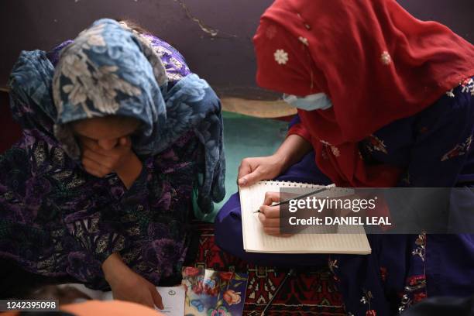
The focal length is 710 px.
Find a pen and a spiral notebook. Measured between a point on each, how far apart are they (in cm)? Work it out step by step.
Pen: at (299, 197), depth ≈ 115.1 cm
Spiral notebook: at (298, 239), depth ≈ 112.8 cm
Difference across the image ≈ 6.7 cm
Depth difference = 115.1 - 112.8 = 2.3 cm
Total distance = √(difference across the image² + depth difference²) = √(6.7² + 2.3²) = 7.1 cm
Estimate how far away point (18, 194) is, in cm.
118.9
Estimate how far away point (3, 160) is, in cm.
117.3
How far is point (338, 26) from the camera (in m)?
0.940
